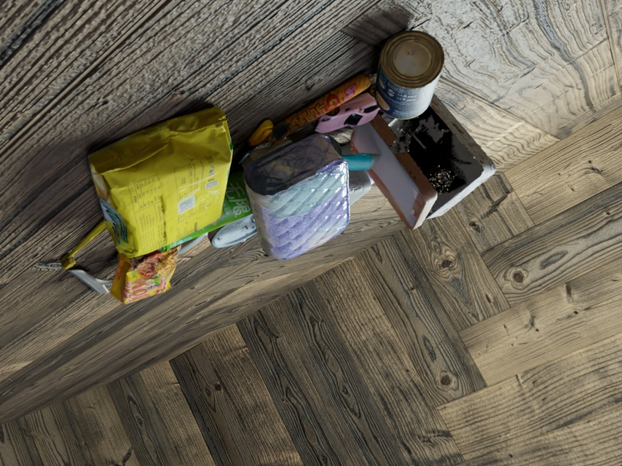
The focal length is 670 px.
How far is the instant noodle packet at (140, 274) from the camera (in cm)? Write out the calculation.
Edge pixels: (110, 294), (179, 246)
Actual span ≈ 14.0 cm
Apparent span = √((179 - 110)² + (294 - 246)²) = 84 px
Depth = focal length · actual span / apparent span = 670 · 14.0 / 84 = 111.7 cm
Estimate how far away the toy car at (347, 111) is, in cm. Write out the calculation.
Edge pixels: (315, 132), (376, 99)
Actual span ≈ 9.6 cm
Apparent span = √((376 - 315)² + (132 - 99)²) = 69 px
Depth = focal length · actual span / apparent span = 670 · 9.6 / 69 = 93.2 cm
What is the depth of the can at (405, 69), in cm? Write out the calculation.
Edge pixels: (409, 30), (409, 119)
Actual span ≈ 10.9 cm
Apparent span = 119 - 30 = 89 px
Depth = focal length · actual span / apparent span = 670 · 10.9 / 89 = 82.1 cm
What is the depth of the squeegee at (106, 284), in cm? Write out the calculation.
Edge pixels: (67, 271), (206, 236)
Actual span ≈ 25.3 cm
Apparent span = √((206 - 67)² + (271 - 236)²) = 143 px
Depth = focal length · actual span / apparent span = 670 · 25.3 / 143 = 118.5 cm
